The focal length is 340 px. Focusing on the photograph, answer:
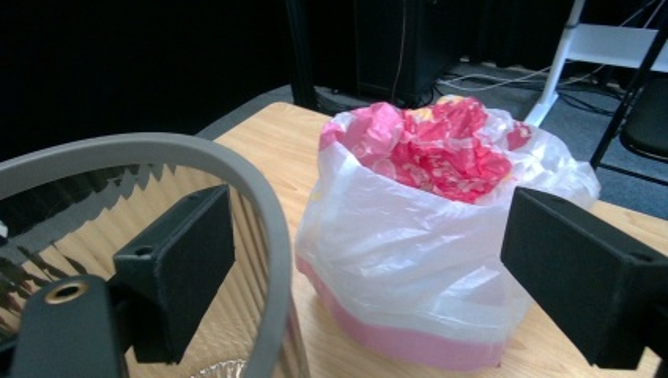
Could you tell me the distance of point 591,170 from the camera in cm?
32.4

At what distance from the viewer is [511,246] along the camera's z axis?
9.4 centimetres

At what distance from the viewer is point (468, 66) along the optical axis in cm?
207.6

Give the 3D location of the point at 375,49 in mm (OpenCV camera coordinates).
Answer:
(195, -642, 1576)

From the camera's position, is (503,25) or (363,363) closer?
(363,363)

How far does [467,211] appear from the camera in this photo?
0.22 metres

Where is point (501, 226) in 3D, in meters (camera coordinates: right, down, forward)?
(0.115, 0.026, 0.234)

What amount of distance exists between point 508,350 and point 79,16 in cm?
140.6

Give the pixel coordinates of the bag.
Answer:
(426, 237)

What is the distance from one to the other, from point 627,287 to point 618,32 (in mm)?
1854

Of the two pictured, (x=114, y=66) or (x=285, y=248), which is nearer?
(x=285, y=248)

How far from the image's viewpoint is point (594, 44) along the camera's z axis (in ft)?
4.75

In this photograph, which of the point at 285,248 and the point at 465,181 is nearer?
the point at 285,248

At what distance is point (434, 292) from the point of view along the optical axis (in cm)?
26.0

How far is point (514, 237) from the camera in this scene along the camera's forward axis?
9.2cm

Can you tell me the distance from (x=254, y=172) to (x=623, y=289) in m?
0.13

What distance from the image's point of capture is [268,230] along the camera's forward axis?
127 mm

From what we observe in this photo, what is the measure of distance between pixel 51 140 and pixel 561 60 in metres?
2.04
